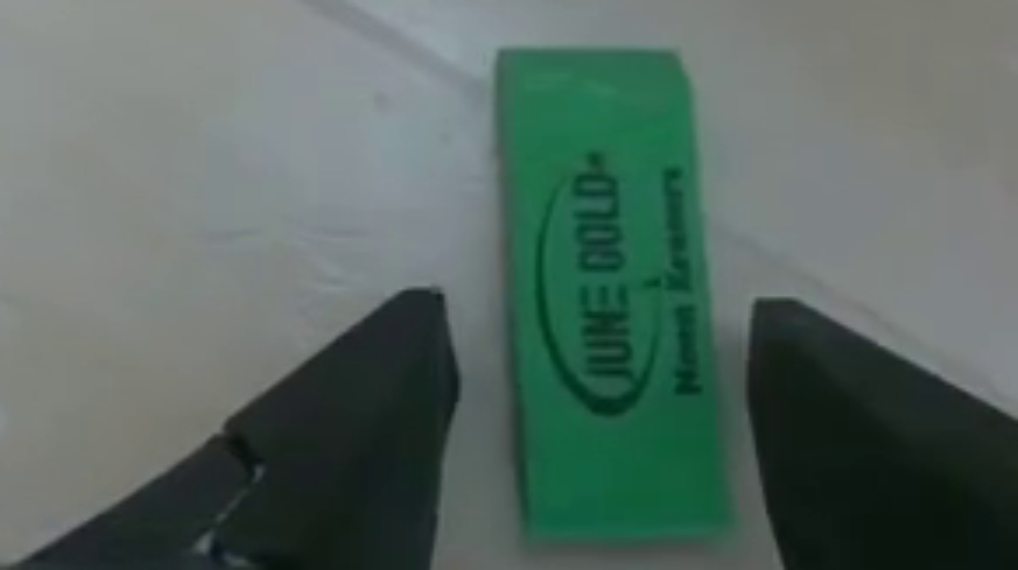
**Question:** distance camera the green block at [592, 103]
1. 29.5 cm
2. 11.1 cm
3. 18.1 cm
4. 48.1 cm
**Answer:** 2. 11.1 cm

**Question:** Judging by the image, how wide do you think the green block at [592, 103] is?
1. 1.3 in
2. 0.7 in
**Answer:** 2. 0.7 in

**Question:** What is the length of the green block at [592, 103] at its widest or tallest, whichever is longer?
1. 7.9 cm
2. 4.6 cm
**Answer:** 2. 4.6 cm

